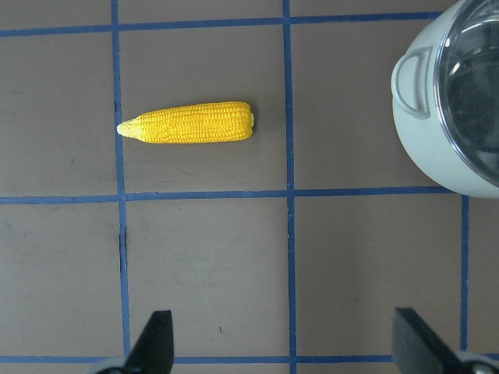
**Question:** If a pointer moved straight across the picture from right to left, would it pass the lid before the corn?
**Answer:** yes

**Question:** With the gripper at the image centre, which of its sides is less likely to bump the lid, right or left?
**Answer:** left

